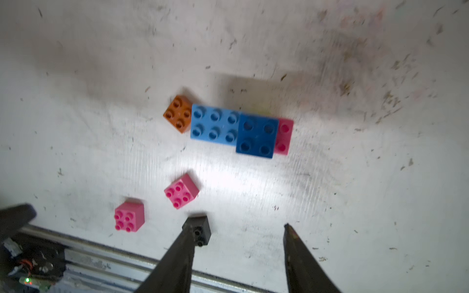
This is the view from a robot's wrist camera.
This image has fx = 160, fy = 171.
Query: Are the gripper fingertips closer than 5 cm to the dark blue brick @ (x=256, y=136)?
Result: No
Query: Describe the move, relative to the hand, that would put the fingertips at the long light blue brick @ (x=214, y=124).
Result: Left 2.4 cm / up 3.3 cm / forward 8.4 cm
Query: Left/right offset of the pink brick @ (x=285, y=137) with respect to the end effector?
Result: Right 4.4 cm
